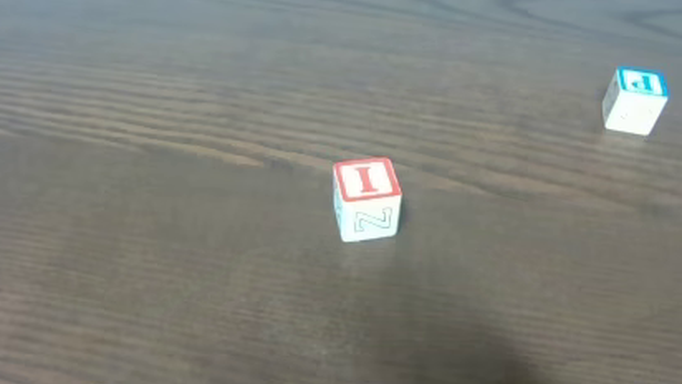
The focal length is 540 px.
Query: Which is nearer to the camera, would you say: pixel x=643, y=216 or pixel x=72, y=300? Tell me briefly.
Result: pixel x=72, y=300
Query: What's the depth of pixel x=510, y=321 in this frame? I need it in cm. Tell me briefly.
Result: 24.8 cm or so.
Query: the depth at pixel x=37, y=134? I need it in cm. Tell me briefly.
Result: Close to 34.2 cm.
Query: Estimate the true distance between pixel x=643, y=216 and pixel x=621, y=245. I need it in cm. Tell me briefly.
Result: Around 3.0 cm.
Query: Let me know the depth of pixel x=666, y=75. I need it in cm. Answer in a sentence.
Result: Its depth is about 40.3 cm.
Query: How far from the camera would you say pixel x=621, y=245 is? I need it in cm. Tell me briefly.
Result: About 28.2 cm.
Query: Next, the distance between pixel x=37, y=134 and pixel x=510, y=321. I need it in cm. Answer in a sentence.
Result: They're about 29.9 cm apart.
